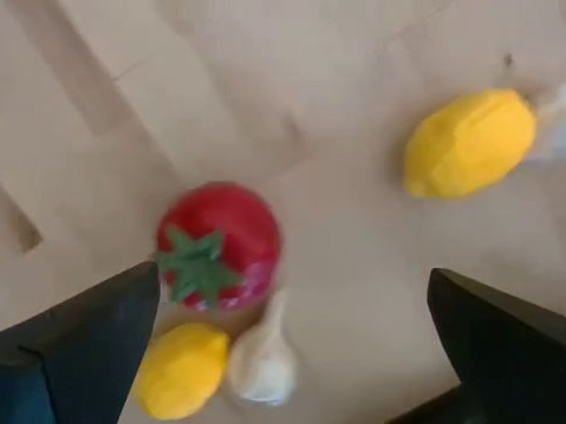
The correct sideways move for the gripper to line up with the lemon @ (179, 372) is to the left.
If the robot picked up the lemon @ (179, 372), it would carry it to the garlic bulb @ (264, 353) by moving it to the right in the frame.
